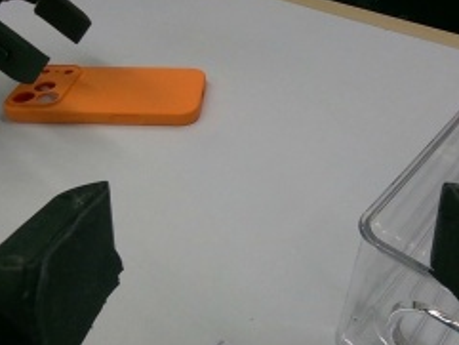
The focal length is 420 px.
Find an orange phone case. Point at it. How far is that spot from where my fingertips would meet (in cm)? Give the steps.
Where the fingertips would meet: at (270, 202), depth ≈ 11.2 cm
Orange phone case: at (77, 94), depth ≈ 32.9 cm
Ahead = object depth − fingertip depth = 32.9 − 11.2 = 21.7 cm
Right of the fingertips ≈ -13.6 cm
Down from the fingertips ≈ -7.3 cm
Distance = √(ahead² + right² + down²) = √(21.7² + (-13.6)² + (-7.3)²) = 26.6 cm
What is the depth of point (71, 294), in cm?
7.3
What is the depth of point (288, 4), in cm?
51.3
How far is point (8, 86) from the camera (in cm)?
35.9
